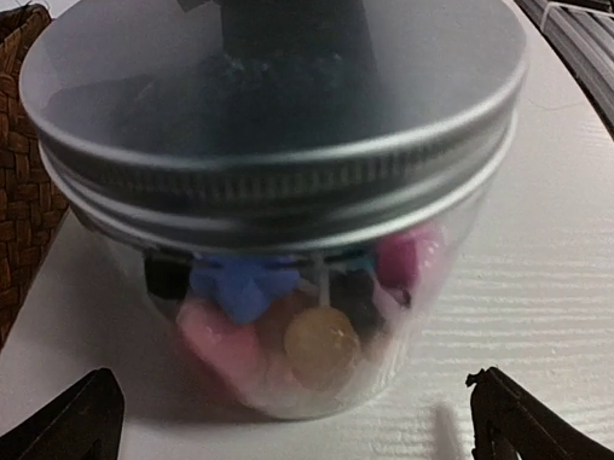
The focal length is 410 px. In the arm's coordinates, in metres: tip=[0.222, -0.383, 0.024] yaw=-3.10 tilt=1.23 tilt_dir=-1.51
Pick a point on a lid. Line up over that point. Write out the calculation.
Lid: at (290, 95)
Spot straight below the gripper: (292, 400)
Error right in the image ≈ 0.004 m
Error up in the image ≈ 0.009 m
Image right, in the arm's axes = (cos(yaw), sin(yaw)) = (cos(-3.10), sin(-3.10)) = (-0.999, -0.042)
Image up, in the arm's axes = (-sin(yaw), cos(yaw)) = (0.042, -0.999)
Move = error right · image right + error up · image up = 0.004 · (-0.999, -0.042) + 0.009 · (0.042, -0.999) = (-0.004, -0.009) m
Goal = tip + move = (0.222, -0.383) + (-0.004, -0.009) = (0.218, -0.392) m
Length of the move = √((-0.004)² + (-0.009)²) = 0.010 m
Already lined up (within 0.02 m)? 0.010 < 0.02, so yes
